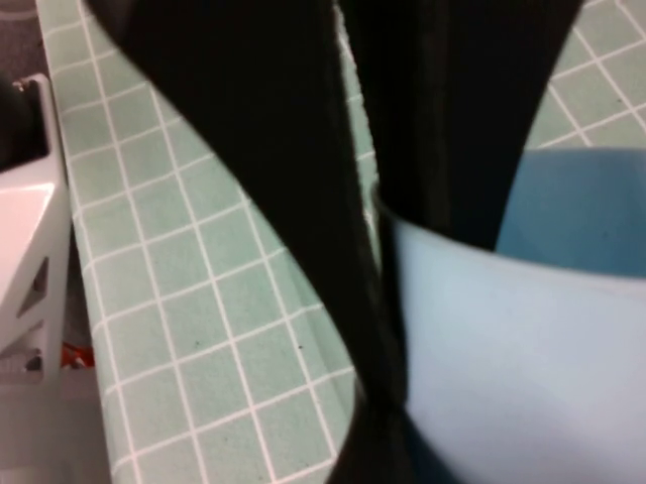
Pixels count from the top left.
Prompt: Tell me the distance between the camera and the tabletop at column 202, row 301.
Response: around 42.7 centimetres

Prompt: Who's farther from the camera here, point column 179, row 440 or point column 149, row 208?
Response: point column 149, row 208

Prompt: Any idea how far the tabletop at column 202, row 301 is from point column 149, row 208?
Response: around 9.0 centimetres

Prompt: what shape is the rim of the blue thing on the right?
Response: Its rim is curved, like part of a circle.

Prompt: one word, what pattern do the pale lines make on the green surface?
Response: Grid

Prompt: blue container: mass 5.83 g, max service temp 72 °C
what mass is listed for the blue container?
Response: 5.83 g

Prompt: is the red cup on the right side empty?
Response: The cup-like object on the right is blue, not red.

